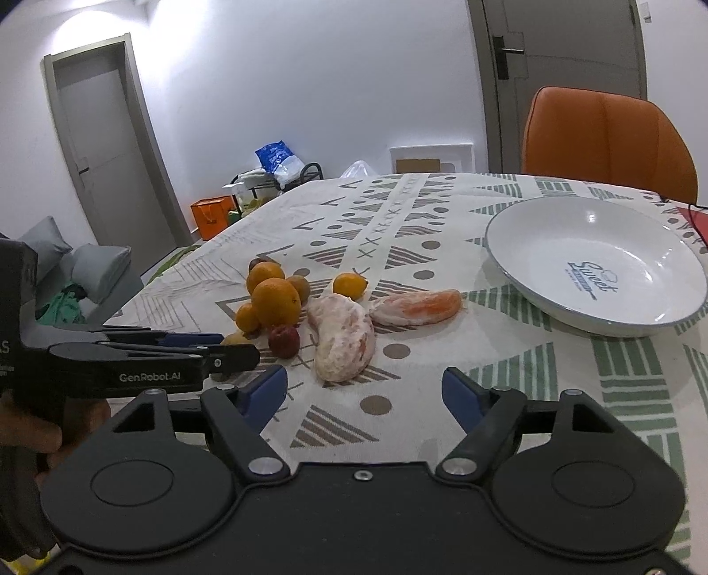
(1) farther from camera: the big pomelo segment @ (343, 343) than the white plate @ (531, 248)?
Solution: no
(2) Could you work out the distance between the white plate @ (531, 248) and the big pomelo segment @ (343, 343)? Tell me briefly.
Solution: roughly 0.19 m
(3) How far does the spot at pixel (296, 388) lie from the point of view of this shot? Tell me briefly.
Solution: 0.21 m, roughly.
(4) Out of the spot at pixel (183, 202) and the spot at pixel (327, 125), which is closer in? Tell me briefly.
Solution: The spot at pixel (327, 125) sits closer.
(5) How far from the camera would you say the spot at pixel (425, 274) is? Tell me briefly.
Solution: It's 0.29 m away.
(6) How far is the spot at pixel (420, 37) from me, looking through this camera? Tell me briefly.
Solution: I'd estimate 1.26 m.
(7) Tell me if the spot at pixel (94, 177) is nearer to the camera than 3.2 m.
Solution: yes
